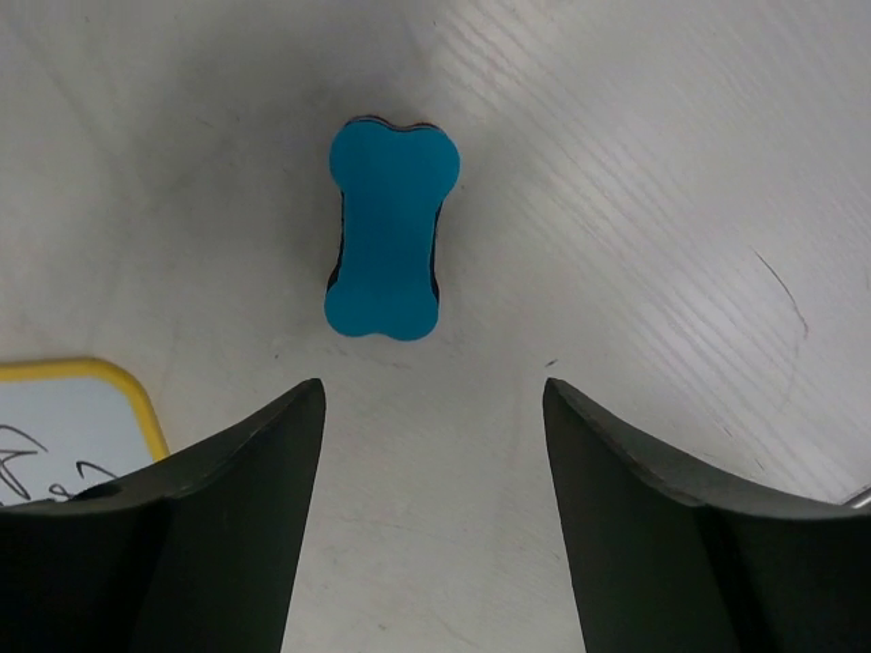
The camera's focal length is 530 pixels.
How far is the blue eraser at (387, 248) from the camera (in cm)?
17.5
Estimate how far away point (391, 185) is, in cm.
16.5
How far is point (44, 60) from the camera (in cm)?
16.2
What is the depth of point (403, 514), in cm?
25.6
